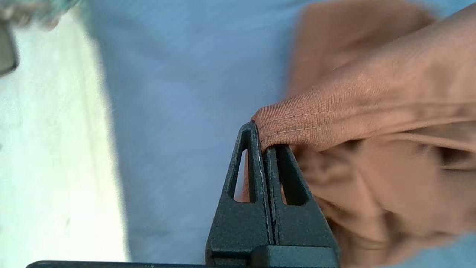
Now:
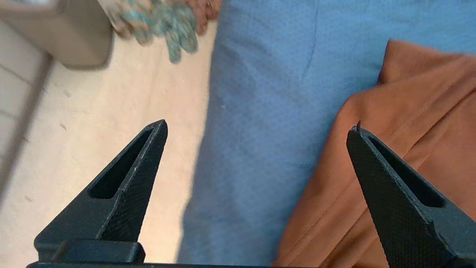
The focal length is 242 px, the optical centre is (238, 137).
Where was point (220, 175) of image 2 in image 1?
[138, 188]
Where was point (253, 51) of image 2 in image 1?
[124, 32]
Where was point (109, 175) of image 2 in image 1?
on the gripper
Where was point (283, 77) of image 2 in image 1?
[169, 56]
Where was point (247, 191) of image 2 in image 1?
[170, 197]
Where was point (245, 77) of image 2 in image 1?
[125, 69]
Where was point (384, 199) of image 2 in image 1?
on the gripper
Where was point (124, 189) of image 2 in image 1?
on the gripper
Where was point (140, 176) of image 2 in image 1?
on the gripper
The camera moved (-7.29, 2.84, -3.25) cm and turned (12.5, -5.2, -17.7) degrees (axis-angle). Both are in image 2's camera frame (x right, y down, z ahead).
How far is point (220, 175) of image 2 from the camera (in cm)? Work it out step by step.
Match in image 1: (138, 188)
Lens distortion: small
With the camera's turn undone = (138, 188) rotated by (-12.5, 5.2, 17.7) degrees = (139, 212)
Shift in x = 139 - 220 = -81 px
Pixels from centre = 139 - 238 = -99 px
Depth = (focal length × move right - pixels from centre × move ahead) / shift = (242 × (-7.29) - (-99) × (-3.25)) / (-81) = (-1764.18 - 321.75) / (-81) = -2085.93 / (-81) = 25.8 cm
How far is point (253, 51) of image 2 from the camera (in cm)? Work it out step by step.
Match in image 1: (124, 32)
Lens distortion: small
With the camera's turn undone = (124, 32) rotated by (-12.5, 5.2, 17.7) degrees = (182, 69)
Shift in x = 182 - 253 = -71 px
Pixels from centre = 182 - 238 = -56 px
Depth = (focal length × move right - pixels from centre × move ahead) / shift = (242 × (-7.29) - (-56) × (-3.25)) / (-71) = (-1764.18 - 182) / (-71) = -1946.18 / (-71) = 27.4 cm
